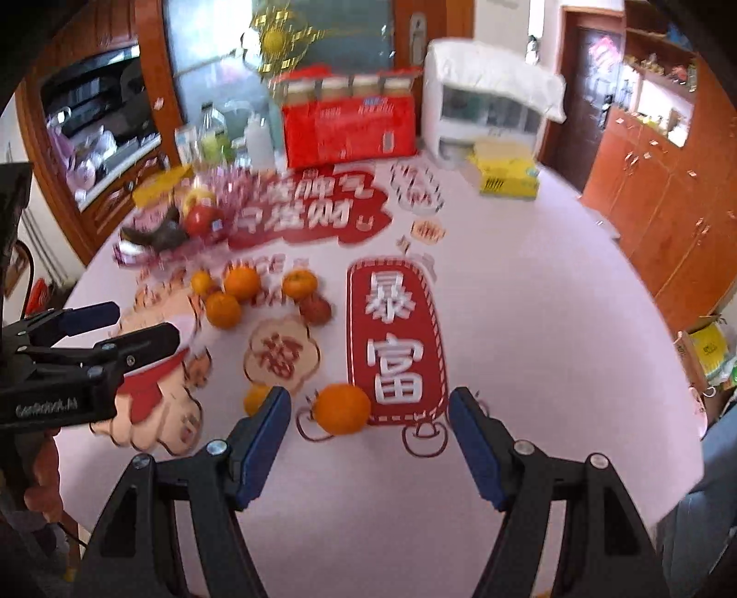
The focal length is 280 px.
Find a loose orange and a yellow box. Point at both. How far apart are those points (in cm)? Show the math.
Loose orange: at (342, 410), depth ≈ 20.6 cm
Yellow box: at (507, 173), depth ≈ 43.1 cm
Difference in the image plane ≈ 43.9 cm
Depth difference = 43.1 - 20.6 = 22.5 cm
Distance = √(difference in the image plane² + depth difference²) = √(43.9² + 22.5²) = 49.3 cm
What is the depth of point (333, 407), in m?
0.207
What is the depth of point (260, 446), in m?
0.080
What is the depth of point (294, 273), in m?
0.297
